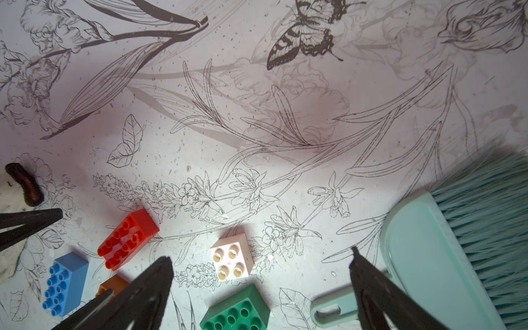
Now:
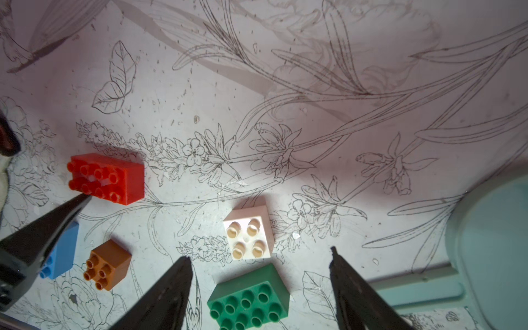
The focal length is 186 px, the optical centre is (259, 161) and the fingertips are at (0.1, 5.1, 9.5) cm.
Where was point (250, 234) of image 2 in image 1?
[231, 258]
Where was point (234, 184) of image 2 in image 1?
[219, 218]
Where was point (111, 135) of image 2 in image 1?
[121, 184]
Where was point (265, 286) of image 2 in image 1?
[246, 302]
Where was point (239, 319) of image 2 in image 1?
out of view
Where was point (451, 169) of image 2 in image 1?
[374, 195]
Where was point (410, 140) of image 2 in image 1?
[342, 176]
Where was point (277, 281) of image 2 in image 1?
[258, 299]
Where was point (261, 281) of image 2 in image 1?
[243, 298]
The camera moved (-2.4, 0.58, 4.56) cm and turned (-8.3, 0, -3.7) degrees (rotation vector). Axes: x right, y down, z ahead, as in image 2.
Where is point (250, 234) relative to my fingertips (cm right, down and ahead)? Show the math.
Match in image 1: (231, 258)
Lens distortion: small
Corrected for the turn = (231, 258) rotated by (8.3, 0, 3.7) degrees = (228, 224)
Parallax in x = 228 - 250 = -22 px
Pixels from centre = 228 - 259 = -31 px
Depth = (focal length * move right - pixels from centre * move ahead) / parallax = (186 * (-2.4) - (-31) * 4.56) / (-22) = (-446.4 - (-141.36)) / (-22) = -305.04 / (-22) = 13.9 cm
Right of the camera: about -0.7 cm
Down from the camera: about 5.1 cm
From the fingertips = (right, down, depth) - fingertips = (-0.7, 5.1, 13.9) - (0.1, 5.1, 9.5) = (-0.8, 0.0, 4.4) cm
Between the fingers? no
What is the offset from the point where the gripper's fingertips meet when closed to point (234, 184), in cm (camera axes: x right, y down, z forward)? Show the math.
Match in image 1: (219, 218)
Lens distortion: small
Corrected for the turn = (219, 218) rotated by (8.3, 0, 3.7) degrees = (218, 187)
Parallax in x = 218 - 234 = -16 px
Pixels from centre = 218 - 259 = -41 px
Depth = (focal length * move right - pixels from centre * move ahead) / parallax = (186 * (-2.4) - (-41) * 4.56) / (-16) = (-446.4 - (-186.96)) / (-16) = -259.44 / (-16) = 16.2 cm
Right of the camera = (x - centre x) * depth / focal length = (234 - 259) * 16.2 / 186 = -2.2 cm
Down from the camera = (y - centre y) * depth / focal length = (184 - 161) * 16.2 / 186 = 2.0 cm
From the fingertips = (right, down, depth) - fingertips = (-2.2, 2.0, 16.2) - (0.1, 5.1, 9.5) = (-2.3, -3.1, 6.7) cm
Between the fingers? no
